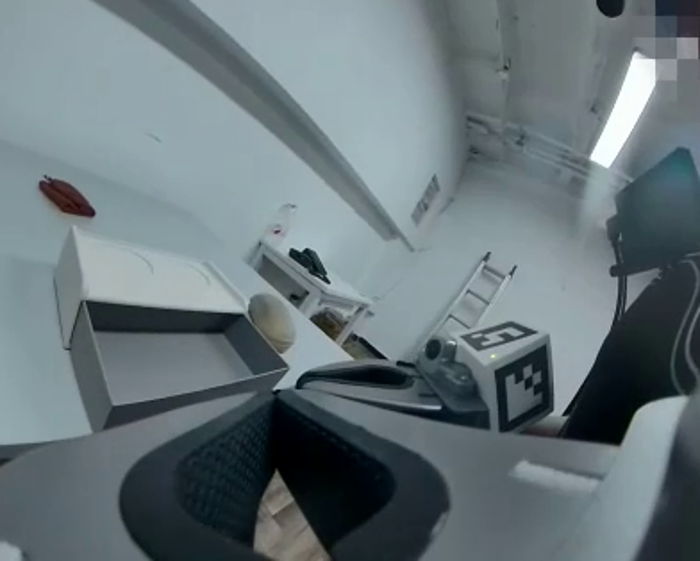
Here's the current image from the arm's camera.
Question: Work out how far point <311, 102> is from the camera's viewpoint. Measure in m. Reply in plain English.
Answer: The camera is 1.18 m from point <311, 102>.

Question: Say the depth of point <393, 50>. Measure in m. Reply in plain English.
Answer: Maybe 1.42 m.

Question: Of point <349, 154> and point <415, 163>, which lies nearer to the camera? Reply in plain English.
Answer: Point <349, 154> is closer to the camera.

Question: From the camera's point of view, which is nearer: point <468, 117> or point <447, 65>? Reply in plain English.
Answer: Point <447, 65> is closest.

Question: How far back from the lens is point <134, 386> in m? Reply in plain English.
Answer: Point <134, 386> sits about 0.20 m away.

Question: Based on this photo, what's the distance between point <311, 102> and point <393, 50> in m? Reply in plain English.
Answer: That's roughly 0.78 m.

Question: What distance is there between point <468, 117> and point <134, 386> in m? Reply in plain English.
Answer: About 3.73 m apart.

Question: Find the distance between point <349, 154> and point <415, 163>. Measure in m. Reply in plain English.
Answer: About 1.03 m.

